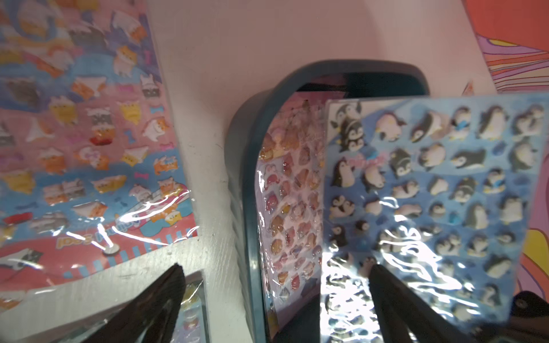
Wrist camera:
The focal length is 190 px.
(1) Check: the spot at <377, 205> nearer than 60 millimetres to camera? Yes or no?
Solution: no
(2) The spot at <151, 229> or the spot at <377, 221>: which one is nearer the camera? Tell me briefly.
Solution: The spot at <377, 221>, I think.
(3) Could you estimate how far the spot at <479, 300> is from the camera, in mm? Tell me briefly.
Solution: Somewhere near 98 millimetres.
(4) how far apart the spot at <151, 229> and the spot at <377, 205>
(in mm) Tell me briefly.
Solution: The distance is about 134 millimetres.
